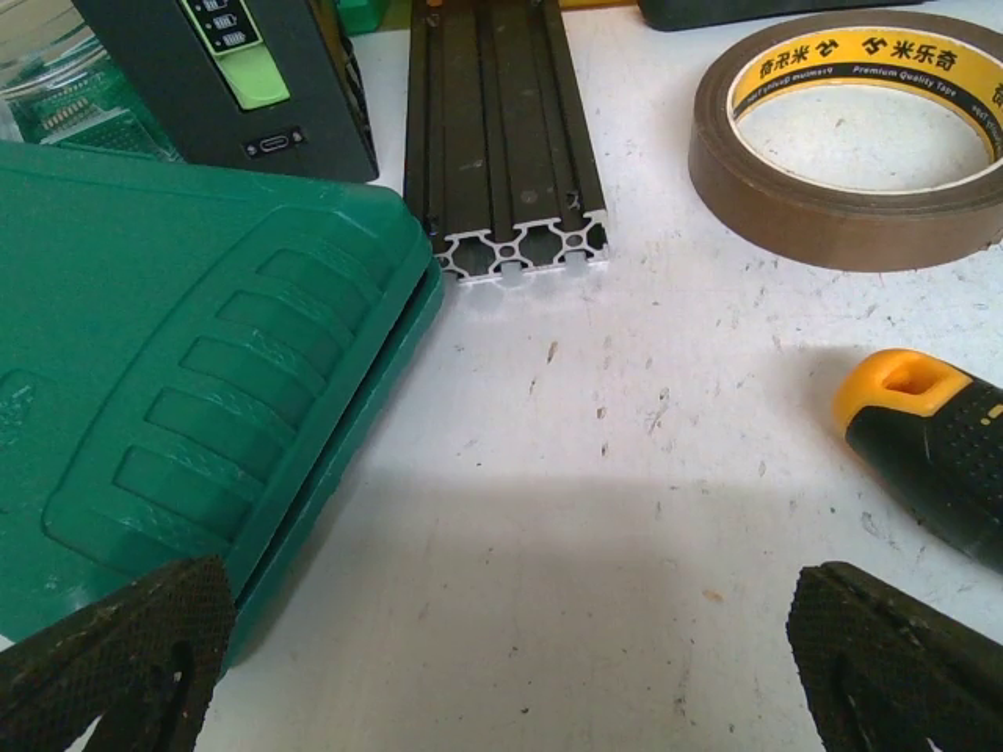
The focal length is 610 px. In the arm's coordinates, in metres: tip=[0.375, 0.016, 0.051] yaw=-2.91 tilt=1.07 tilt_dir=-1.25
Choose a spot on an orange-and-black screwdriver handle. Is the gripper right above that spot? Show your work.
Orange-and-black screwdriver handle: pixel (925, 422)
Going straight down, the gripper lands at: (546, 652)
Offset right in the picture ≈ 0.077 m
Offset up in the picture ≈ 0.034 m
Picture right, in the arm's axes = (cos(yaw), sin(yaw)) = (cos(-2.91), sin(-2.91)) = (-0.973, -0.230)
Picture up, in the arm's axes = (-sin(yaw), cos(yaw)) = (0.230, -0.973)
Move = offset right · picture right + offset up · picture up = 0.077 · (-0.973, -0.230) + 0.034 · (0.230, -0.973) = (-0.067, -0.051) m
New position = tip + move = (0.375, 0.016) + (-0.067, -0.051) = (0.308, -0.035) m
Distance to move = √((-0.067)² + (-0.051)²) = 0.084 m
Lined up (within 0.02 m)? 0.084 ≥ 0.02, so no
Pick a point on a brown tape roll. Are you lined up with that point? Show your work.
Brown tape roll: pixel (937, 58)
Going straight down, the gripper lands at: (546, 652)
Offset right in the picture ≈ 0.131 m
Offset up in the picture ≈ 0.166 m
Picture right, in the arm's axes = (cos(yaw), sin(yaw)) = (cos(-2.91), sin(-2.91)) = (-0.973, -0.230)
Picture up, in the arm's axes = (-sin(yaw), cos(yaw)) = (0.230, -0.973)
Move = offset right · picture right + offset up · picture up = 0.131 · (-0.973, -0.230) + 0.166 · (0.230, -0.973) = (-0.089, -0.192) m
New position = tip + move = (0.375, 0.016) + (-0.089, -0.192) = (0.286, -0.176) m
Distance to move = √((-0.089)² + (-0.192)²) = 0.212 m
Lined up (within 0.02 m)? 0.212 ≥ 0.02, so no
